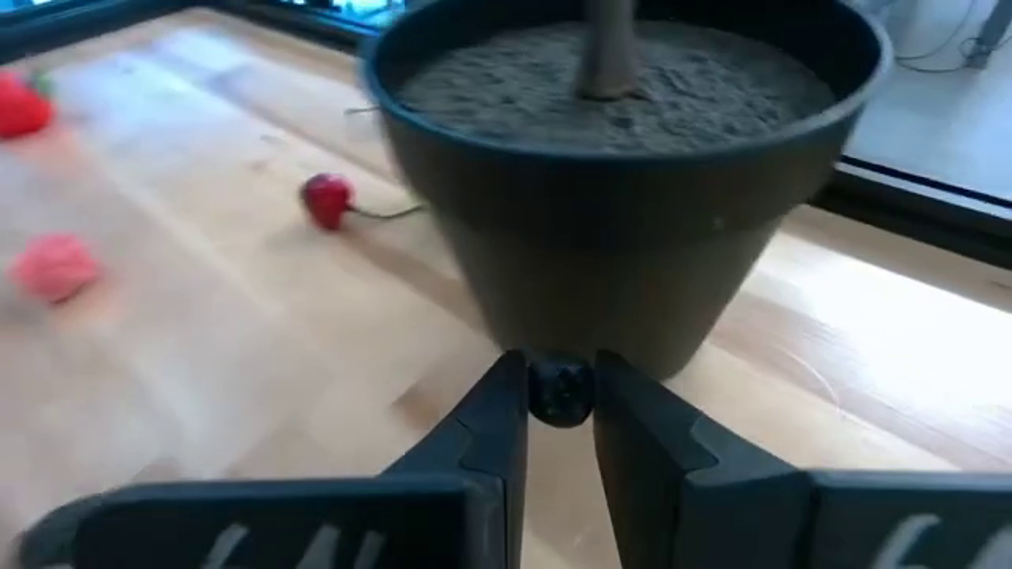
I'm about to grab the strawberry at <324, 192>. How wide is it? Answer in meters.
0.020 meters
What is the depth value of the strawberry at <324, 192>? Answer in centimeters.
23.0 centimeters
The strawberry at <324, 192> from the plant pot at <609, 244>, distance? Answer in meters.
0.169 meters
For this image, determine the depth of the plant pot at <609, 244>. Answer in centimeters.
10.1 centimeters
